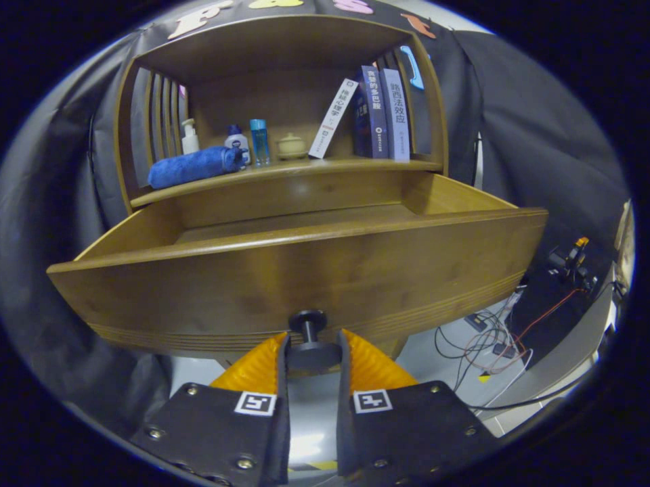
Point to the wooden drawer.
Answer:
[297,270]

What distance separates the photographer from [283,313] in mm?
143

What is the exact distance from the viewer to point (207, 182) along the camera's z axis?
27.9cm

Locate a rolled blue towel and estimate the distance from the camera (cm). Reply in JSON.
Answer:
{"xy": [196, 166], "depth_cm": 30.0}

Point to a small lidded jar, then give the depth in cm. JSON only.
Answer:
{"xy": [291, 146], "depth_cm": 48.1}

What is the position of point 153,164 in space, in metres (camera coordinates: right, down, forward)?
(-0.328, -0.182, 0.306)

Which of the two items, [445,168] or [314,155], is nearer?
[445,168]

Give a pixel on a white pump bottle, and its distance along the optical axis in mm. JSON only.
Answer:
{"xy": [189, 137], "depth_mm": 414}

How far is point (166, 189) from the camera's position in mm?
301

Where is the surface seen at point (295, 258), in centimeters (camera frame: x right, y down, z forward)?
(-1.7, 1.0, 12.6)

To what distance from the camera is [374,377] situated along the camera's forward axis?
0.265ft

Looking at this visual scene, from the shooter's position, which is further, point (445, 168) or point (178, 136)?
point (178, 136)

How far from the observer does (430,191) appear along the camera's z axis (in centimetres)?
34.3

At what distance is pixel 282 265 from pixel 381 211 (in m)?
0.340

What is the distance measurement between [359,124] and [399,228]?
449 mm

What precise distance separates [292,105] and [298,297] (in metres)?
0.627

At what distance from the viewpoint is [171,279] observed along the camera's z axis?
118mm

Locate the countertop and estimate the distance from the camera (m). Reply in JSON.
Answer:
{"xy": [351, 164], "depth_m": 0.300}

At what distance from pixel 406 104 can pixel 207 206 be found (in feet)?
1.526

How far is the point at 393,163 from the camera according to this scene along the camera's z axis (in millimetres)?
317

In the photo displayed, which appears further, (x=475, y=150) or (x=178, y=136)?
(x=475, y=150)

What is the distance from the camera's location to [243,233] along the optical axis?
37.6cm
